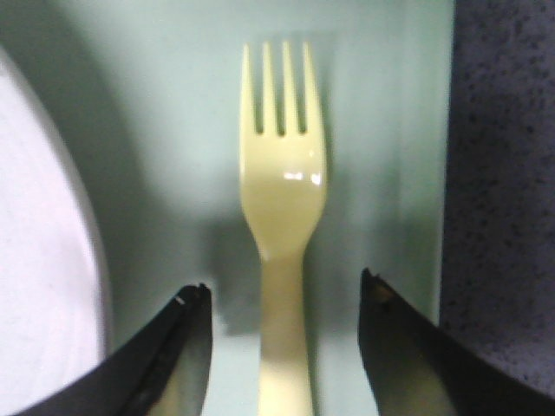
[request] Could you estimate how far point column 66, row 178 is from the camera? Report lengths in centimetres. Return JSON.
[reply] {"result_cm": 11.3}
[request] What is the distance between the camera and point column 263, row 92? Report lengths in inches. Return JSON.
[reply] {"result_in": 4.8}
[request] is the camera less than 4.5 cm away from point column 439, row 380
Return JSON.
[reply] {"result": false}
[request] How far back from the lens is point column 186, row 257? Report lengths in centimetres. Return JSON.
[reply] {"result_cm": 13.4}
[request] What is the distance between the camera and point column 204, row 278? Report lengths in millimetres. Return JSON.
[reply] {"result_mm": 135}
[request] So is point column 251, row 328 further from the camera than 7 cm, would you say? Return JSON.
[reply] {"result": true}
